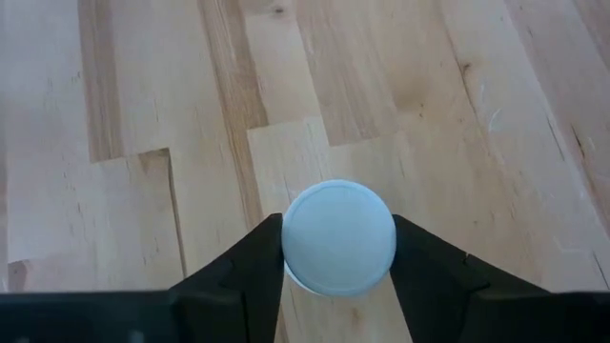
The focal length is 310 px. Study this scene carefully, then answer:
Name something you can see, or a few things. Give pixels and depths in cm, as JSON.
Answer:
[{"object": "pill bottle", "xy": [338, 236], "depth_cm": 9.3}]

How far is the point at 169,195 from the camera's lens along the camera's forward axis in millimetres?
165

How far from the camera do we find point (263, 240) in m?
0.083

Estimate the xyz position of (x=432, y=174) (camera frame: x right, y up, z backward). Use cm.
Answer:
(6.9, 0.0, -17.0)

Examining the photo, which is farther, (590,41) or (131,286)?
(590,41)

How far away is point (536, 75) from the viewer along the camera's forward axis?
0.185m

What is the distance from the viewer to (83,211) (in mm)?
163

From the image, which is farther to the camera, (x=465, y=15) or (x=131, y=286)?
(x=465, y=15)

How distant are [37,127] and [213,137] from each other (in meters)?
0.100

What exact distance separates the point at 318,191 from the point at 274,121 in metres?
0.090

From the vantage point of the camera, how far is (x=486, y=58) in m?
0.187

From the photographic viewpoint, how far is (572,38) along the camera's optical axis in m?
0.191

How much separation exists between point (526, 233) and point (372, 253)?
0.401 feet

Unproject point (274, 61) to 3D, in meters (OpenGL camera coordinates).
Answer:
(-0.020, 0.068, -0.185)

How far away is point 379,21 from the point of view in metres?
0.193

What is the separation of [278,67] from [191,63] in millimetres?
53

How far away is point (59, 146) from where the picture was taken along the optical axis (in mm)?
171
